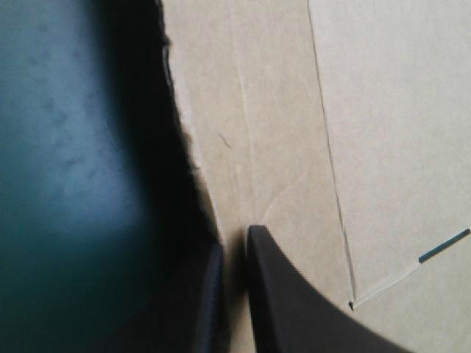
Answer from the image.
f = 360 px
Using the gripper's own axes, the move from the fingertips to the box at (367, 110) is 72 millimetres to the right, 26 millimetres up and 91 millimetres forward.
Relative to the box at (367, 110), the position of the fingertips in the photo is lower.
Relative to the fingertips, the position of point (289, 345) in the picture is lower.
